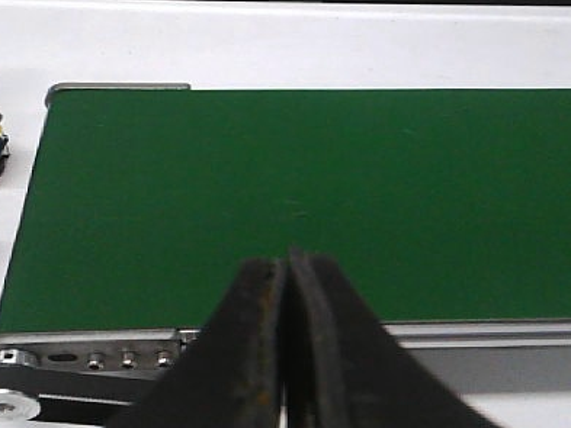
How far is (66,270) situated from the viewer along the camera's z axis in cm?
32.3

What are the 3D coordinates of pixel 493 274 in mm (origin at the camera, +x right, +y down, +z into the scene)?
(95, 28, 333)

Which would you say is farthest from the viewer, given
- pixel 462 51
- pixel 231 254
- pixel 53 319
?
pixel 462 51

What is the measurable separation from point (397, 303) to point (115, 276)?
12.6 cm

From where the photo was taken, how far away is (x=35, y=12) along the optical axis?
538mm

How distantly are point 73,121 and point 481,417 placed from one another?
13.33 inches

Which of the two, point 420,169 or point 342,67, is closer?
point 420,169

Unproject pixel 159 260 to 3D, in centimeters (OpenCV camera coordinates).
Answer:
(-5.8, 2.1, 32.9)

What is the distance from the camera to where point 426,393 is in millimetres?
78

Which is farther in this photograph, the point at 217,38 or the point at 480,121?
the point at 217,38

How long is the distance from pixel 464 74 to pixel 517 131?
14.3cm

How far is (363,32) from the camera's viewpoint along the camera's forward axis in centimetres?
54.6

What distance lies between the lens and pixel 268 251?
13.19 inches

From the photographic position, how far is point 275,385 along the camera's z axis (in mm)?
88

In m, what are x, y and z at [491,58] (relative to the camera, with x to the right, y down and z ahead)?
(0.157, -0.118, 0.535)

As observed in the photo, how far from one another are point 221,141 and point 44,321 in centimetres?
12.7

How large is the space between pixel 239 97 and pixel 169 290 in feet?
0.416

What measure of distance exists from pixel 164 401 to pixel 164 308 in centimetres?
24.2

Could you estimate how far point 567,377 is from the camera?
1.226 feet

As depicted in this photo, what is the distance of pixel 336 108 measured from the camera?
15.53 inches

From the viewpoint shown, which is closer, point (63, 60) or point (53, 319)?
point (53, 319)

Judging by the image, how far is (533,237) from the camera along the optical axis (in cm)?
34.8

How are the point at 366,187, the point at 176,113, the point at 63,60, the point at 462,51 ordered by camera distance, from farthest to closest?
the point at 462,51, the point at 63,60, the point at 176,113, the point at 366,187
